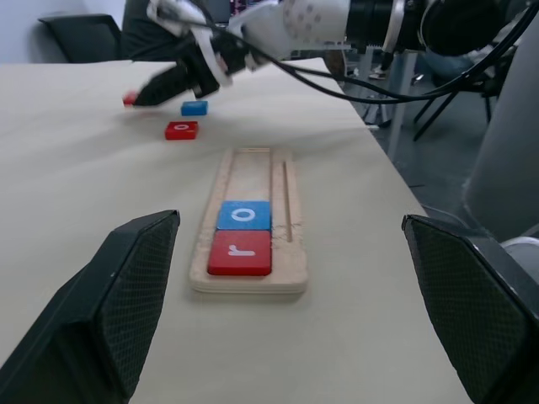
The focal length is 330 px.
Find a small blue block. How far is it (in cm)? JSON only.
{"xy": [238, 215], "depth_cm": 19.1}
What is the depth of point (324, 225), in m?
0.21
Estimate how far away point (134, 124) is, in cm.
36.3
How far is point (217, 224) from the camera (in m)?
0.19
